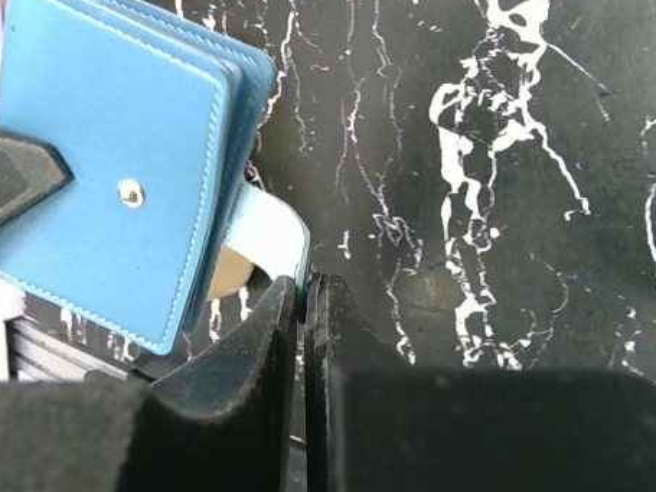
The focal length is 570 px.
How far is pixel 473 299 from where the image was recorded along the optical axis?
0.273m

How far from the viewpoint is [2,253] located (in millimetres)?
188

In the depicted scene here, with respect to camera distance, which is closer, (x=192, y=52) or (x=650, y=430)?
(x=650, y=430)

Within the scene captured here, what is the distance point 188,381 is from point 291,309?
0.163 feet

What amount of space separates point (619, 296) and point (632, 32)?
10.4 centimetres

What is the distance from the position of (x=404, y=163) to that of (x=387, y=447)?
10.16 inches

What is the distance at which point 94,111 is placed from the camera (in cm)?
15.8

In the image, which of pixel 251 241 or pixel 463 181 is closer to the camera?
pixel 251 241

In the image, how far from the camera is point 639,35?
0.210 meters

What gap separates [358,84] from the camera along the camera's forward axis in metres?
0.304

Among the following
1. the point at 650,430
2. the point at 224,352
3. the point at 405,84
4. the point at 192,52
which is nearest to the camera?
the point at 650,430

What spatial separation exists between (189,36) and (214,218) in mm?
51

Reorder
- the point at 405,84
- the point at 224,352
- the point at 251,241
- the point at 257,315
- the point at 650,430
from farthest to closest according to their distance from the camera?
the point at 405,84 → the point at 251,241 → the point at 257,315 → the point at 224,352 → the point at 650,430

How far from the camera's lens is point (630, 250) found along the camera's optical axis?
0.223 metres

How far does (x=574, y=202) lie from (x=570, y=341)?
6.0 centimetres

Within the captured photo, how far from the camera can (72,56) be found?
0.151 m

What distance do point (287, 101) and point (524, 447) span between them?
1.072 ft

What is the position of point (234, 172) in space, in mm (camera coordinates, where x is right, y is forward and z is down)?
(-27, 161, -21)

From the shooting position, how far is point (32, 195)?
17.1 centimetres

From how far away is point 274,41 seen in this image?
342 mm

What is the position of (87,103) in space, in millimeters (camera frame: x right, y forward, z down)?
(-67, 157, -40)

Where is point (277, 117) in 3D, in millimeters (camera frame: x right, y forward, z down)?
(-31, 348, -79)

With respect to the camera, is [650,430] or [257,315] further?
[257,315]
